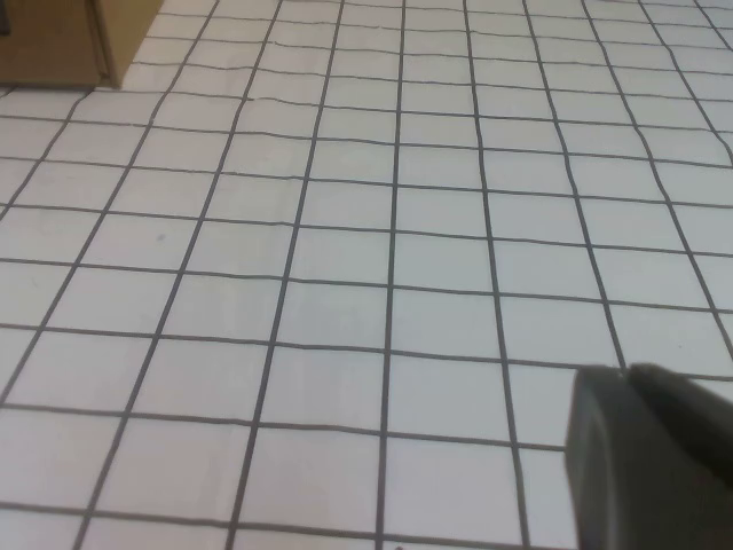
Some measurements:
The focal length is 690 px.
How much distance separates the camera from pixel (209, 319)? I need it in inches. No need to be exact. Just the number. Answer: 12
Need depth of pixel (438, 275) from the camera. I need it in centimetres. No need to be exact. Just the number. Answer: 32
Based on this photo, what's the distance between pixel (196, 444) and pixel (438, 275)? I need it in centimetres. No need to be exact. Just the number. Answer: 13
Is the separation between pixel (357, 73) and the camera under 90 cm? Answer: yes
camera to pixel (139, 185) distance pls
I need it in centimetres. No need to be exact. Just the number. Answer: 37
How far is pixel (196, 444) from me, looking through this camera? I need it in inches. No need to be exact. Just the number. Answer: 10
